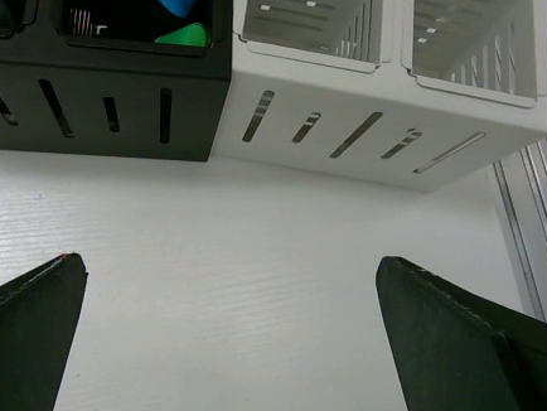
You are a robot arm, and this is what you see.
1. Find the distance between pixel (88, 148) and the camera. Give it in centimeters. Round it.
33 centimeters.
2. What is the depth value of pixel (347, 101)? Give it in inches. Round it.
11 inches.
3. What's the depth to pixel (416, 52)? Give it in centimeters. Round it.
38 centimeters.
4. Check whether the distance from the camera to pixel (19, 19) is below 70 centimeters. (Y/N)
Y.
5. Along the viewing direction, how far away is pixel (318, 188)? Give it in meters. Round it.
0.38 meters.
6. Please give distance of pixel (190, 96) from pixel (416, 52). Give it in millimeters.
198 millimeters.
